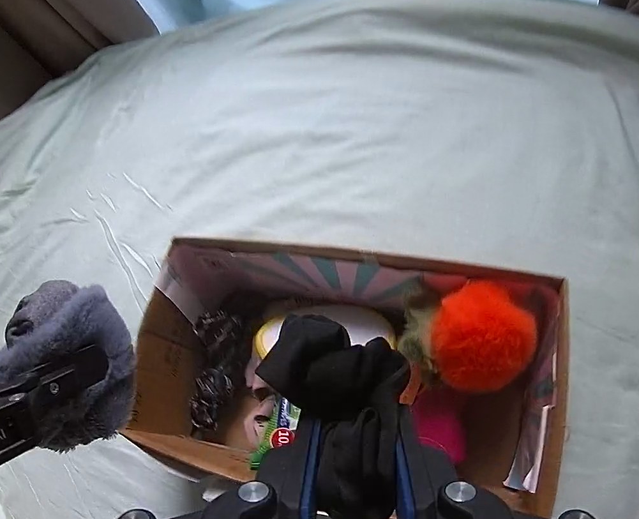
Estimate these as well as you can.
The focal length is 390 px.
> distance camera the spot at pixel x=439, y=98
44.2 centimeters.
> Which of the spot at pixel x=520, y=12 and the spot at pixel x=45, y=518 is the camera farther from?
The spot at pixel x=520, y=12.
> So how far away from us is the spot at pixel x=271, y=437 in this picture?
24.2 centimeters.
